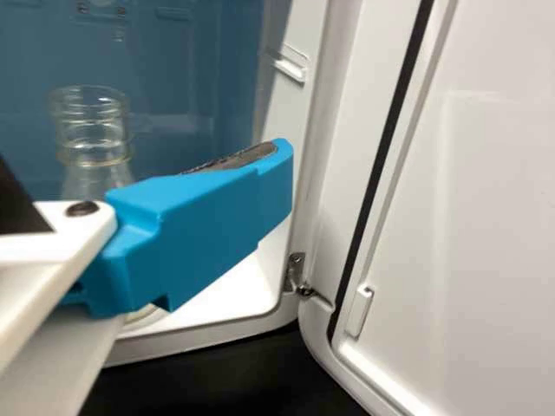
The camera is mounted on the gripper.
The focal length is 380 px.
From the viewpoint of this photo, the flask at column 89, row 139 is 18.6 cm away.
Relative to the camera, the spot at pixel column 208, row 289 is deeper than the spot at pixel column 330, row 60 by 9.3 cm.
Of the spot at pixel column 471, row 68 and the spot at pixel column 430, row 300, the one sitting further away is the spot at pixel column 430, row 300.
From the viewpoint, the spot at pixel column 355, row 394 is farther than the spot at pixel column 519, row 197 by approximately 9.3 cm.
